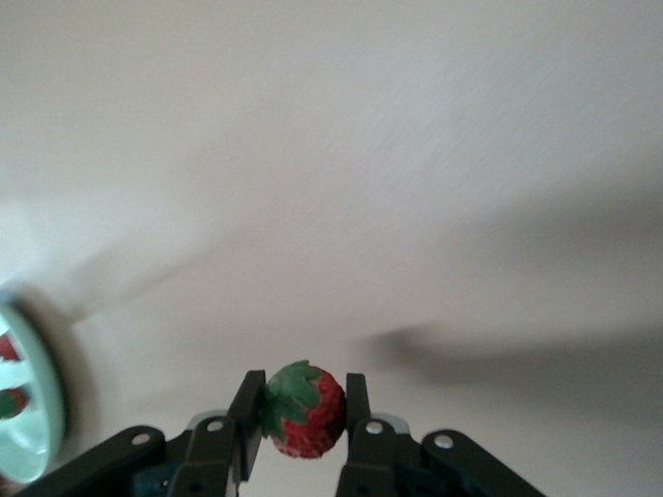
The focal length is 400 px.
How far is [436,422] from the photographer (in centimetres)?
20.3

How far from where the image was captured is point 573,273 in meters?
0.162

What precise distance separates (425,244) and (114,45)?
0.790 ft

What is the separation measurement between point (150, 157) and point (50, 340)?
0.233 meters

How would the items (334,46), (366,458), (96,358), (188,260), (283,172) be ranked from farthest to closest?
1. (96,358)
2. (188,260)
3. (283,172)
4. (334,46)
5. (366,458)

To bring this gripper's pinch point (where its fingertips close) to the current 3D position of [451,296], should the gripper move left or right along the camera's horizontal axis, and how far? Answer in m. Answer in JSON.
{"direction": "right", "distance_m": 0.066}

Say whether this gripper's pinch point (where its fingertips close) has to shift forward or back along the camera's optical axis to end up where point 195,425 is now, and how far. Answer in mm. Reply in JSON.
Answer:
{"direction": "back", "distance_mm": 40}

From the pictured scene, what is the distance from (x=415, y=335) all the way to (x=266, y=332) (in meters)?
0.094

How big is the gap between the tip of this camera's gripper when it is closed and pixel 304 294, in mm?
72

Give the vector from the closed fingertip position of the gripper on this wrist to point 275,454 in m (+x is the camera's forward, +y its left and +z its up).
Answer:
(0.098, 0.028, -0.074)

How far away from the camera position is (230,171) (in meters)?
0.235

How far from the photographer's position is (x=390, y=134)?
18.7 cm

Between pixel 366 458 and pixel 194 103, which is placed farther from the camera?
pixel 194 103

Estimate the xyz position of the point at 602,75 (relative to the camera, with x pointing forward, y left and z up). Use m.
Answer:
(0.146, -0.099, 0.064)

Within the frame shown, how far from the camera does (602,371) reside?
164 millimetres

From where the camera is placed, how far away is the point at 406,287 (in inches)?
7.77

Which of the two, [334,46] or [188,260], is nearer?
[334,46]

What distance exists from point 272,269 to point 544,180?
0.146 meters

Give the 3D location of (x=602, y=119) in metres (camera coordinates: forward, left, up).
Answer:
(0.149, -0.100, 0.049)

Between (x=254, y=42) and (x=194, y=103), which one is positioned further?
(x=194, y=103)

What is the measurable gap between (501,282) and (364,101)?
0.343 feet

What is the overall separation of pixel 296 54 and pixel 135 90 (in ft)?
0.413

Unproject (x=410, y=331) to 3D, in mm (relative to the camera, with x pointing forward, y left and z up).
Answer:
(201, -38, -41)

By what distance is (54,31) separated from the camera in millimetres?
286

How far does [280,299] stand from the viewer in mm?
235

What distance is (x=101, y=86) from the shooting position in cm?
27.5

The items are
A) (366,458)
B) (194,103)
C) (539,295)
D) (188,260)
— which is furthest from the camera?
(188,260)
